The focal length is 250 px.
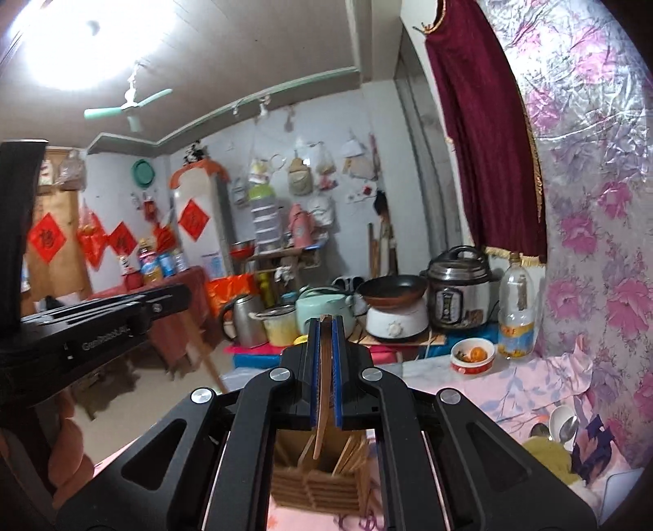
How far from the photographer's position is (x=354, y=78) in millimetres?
1839

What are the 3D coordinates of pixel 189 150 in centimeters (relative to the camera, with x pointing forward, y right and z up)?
(217.0, -144.7, 116.2)

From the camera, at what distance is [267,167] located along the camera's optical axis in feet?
7.844

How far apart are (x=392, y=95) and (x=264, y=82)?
1143mm

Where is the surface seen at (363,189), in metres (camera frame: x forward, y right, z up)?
(2.275, 0.340, 0.673)

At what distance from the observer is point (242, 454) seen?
0.148 feet

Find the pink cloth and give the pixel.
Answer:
(527, 388)

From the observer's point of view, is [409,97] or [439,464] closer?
[439,464]

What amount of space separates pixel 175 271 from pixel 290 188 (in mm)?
1313

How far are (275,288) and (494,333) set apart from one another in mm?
1719

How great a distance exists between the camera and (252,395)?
67 millimetres

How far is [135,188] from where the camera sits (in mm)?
2194

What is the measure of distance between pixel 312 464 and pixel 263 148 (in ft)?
8.628

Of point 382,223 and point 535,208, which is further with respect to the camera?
point 382,223

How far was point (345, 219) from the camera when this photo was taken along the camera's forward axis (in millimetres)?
2370

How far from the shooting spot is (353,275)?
2465 mm

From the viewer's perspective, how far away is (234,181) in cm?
247.1

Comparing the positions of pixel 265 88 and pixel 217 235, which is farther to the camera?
pixel 217 235
